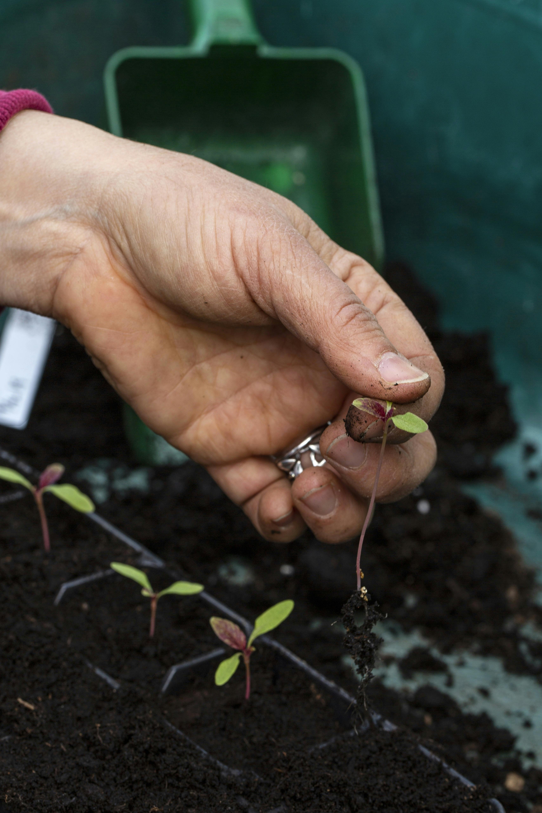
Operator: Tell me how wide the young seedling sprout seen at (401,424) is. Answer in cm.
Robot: around 1.7 centimeters
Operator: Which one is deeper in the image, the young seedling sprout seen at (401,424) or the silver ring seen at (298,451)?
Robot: the silver ring
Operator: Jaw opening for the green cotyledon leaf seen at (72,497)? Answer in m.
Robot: around 0.005 meters
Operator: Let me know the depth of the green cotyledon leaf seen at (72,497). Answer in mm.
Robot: around 323 millimeters
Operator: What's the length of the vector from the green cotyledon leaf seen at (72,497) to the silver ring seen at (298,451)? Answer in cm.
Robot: around 6.7 centimeters
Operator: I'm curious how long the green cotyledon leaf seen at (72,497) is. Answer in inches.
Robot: around 0.6 inches
